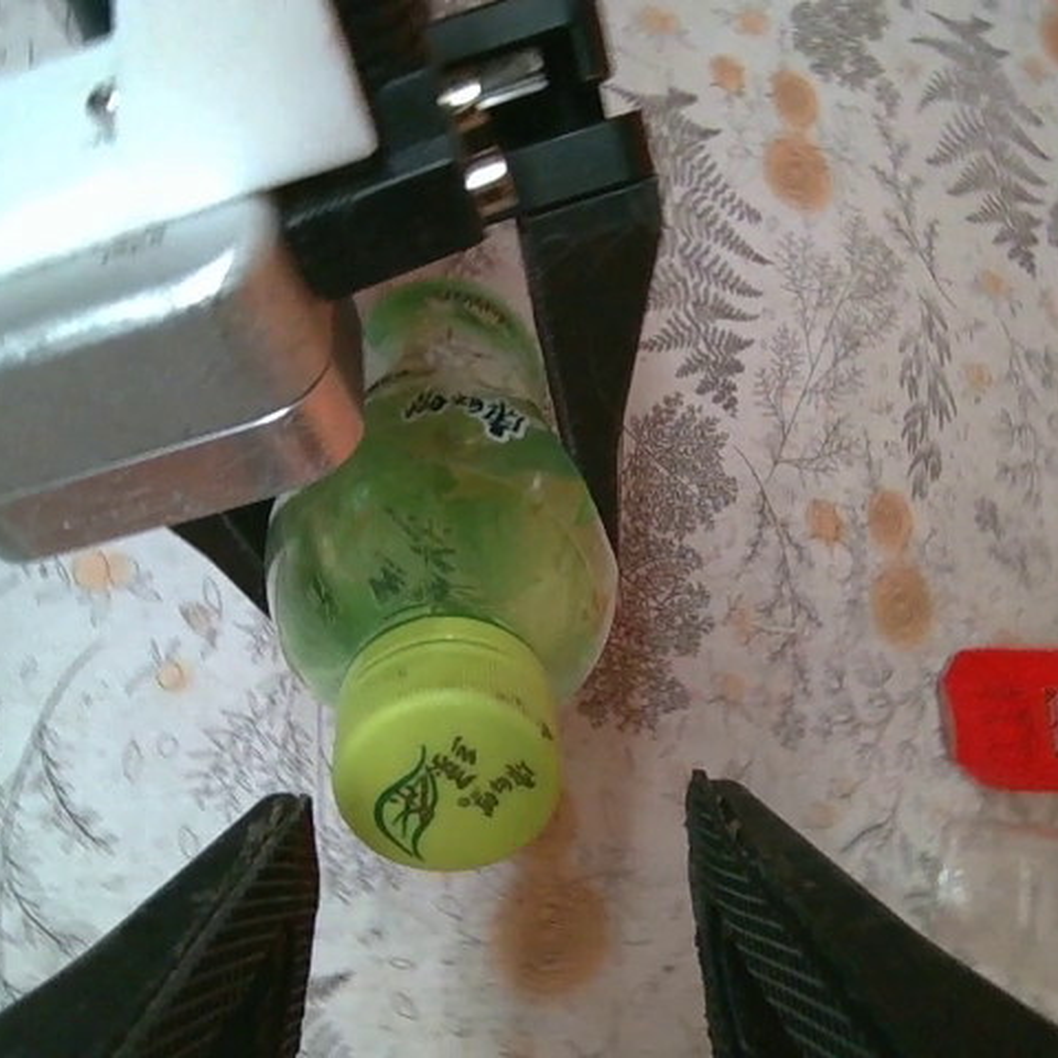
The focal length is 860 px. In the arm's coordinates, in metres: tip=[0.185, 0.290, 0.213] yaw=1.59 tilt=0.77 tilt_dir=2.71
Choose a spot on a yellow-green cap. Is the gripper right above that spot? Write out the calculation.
Yellow-green cap: at (444, 743)
Going straight down, the gripper lands at: (467, 814)
Offset right in the picture ≈ -0.004 m
Offset up in the picture ≈ 0.008 m
Picture right, in the arm's axes = (cos(yaw), sin(yaw)) = (cos(1.59), sin(1.59)) = (-0.019, 1.000)
Picture up, in the arm's axes = (-sin(yaw), cos(yaw)) = (-1.000, -0.019)
Move = offset right × picture right + offset up × picture up = -0.004 × (-0.019, 1.000) + 0.008 × (-1.000, -0.019) = (-0.008, -0.004) m
Target = tip + move = (0.185, 0.290) + (-0.008, -0.004) = (0.177, 0.286) m
Distance to move = √((-0.008)² + (-0.004)²) = 0.009 m
Lined up (within 0.02 m)? 0.009 < 0.02, so yes
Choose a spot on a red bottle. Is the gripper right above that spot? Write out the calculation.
Red bottle: at (1037, 717)
Going straight down, the gripper lands at: (467, 814)
Offset right in the picture ≈ 0.302 m
Offset up in the picture ≈ 0.006 m
Picture right, in the arm's axes = (cos(yaw), sin(yaw)) = (cos(1.59), sin(1.59)) = (-0.019, 1.000)
Picture up, in the arm's axes = (-sin(yaw), cos(yaw)) = (-1.000, -0.019)
Move = offset right × picture right + offset up × picture up = 0.302 × (-0.019, 1.000) + 0.006 × (-1.000, -0.019) = (-0.012, 0.302) m
Target = tip + move = (0.185, 0.290) + (-0.012, 0.302) = (0.173, 0.592) m
Distance to move = √((-0.012)² + 0.302²) = 0.302 m
Lined up (within 0.02 m)? 0.302 ≥ 0.02, so no
